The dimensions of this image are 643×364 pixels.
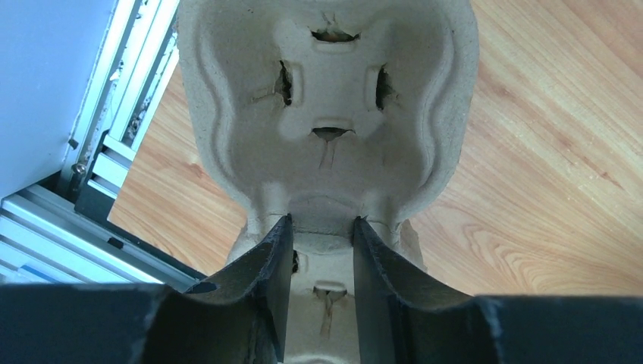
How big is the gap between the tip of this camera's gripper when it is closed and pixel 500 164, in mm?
135

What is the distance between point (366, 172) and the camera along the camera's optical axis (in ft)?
0.47

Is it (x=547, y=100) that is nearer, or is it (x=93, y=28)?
(x=547, y=100)

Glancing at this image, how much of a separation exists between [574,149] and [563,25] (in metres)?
0.08

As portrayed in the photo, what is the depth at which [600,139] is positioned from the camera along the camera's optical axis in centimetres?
20.1

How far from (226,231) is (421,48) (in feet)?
0.64

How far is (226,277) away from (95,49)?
0.25 m

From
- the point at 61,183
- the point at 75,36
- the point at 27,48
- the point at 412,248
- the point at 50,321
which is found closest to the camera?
the point at 50,321

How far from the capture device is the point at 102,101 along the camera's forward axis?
26.3 cm

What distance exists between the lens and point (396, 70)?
0.14 m

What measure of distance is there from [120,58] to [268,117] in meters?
0.18

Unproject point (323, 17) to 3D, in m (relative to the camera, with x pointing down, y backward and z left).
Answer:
(-0.068, -0.132, 0.002)

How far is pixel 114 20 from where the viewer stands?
237 millimetres

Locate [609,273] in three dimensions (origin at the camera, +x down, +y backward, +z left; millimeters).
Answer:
(67, -245, -213)

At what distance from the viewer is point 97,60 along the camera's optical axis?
252 millimetres

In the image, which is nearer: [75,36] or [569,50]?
[569,50]

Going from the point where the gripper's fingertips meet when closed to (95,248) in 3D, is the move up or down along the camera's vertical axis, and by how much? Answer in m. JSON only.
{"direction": "down", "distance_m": 0.036}

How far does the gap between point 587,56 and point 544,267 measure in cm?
15.2

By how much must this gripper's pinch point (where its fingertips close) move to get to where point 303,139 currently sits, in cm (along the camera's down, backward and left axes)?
(-3.8, -0.2, 1.0)

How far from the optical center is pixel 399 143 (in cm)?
14.0

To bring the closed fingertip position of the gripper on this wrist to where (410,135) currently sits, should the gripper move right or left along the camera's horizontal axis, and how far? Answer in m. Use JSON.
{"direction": "right", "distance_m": 0.035}

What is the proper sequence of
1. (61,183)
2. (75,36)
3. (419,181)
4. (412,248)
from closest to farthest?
(419,181), (412,248), (75,36), (61,183)

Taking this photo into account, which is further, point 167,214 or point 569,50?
point 167,214

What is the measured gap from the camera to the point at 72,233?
0.27 meters

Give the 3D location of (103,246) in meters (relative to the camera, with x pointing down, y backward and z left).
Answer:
(0.053, -0.279, 0.192)

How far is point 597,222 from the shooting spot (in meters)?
0.23

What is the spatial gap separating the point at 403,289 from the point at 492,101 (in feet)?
0.54
